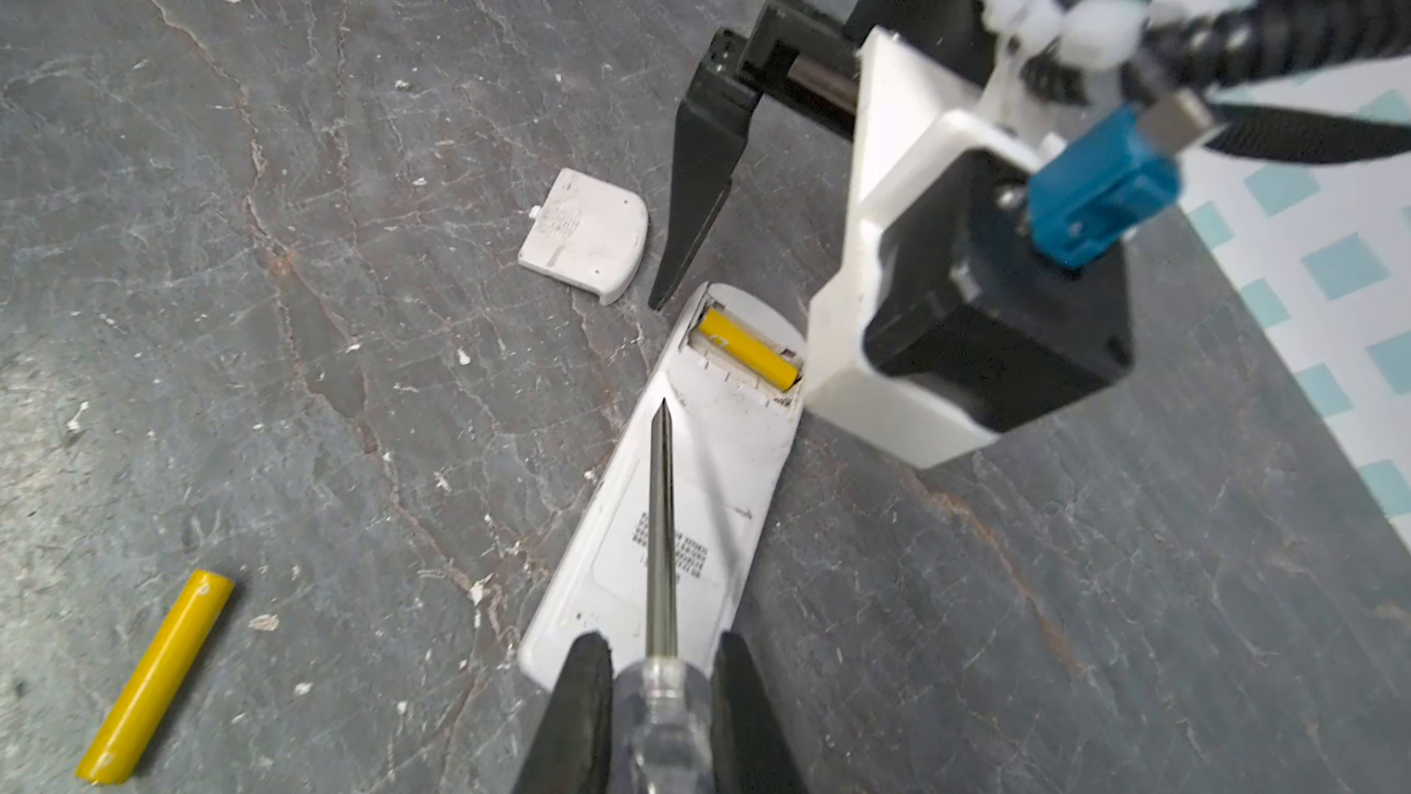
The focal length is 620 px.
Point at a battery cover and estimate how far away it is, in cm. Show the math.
Pixel: (585, 233)
Edge pixels: (533, 210), (642, 259)
Size in pixels = √((642 − 533)² + (259 − 210)²) = 120 px
Real size ≈ 4.7 cm
Depth = focal length × real size / size in pixels = 620 × 4.7 / 120 = 24.3 cm
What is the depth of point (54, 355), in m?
0.18
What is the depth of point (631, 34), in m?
0.32
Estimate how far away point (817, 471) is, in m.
0.24
